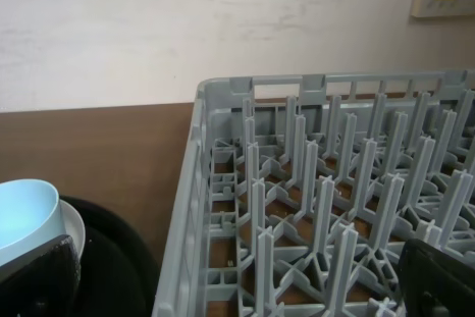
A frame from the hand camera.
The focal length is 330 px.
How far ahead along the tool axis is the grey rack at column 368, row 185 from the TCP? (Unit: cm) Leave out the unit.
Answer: 20.4
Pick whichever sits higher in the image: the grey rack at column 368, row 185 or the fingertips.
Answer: the grey rack at column 368, row 185
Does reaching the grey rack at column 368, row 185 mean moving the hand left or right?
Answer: right
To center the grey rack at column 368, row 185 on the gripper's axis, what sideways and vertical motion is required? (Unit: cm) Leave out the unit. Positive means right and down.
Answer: (13.2, 11.1)
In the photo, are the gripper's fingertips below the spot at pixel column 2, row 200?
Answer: yes
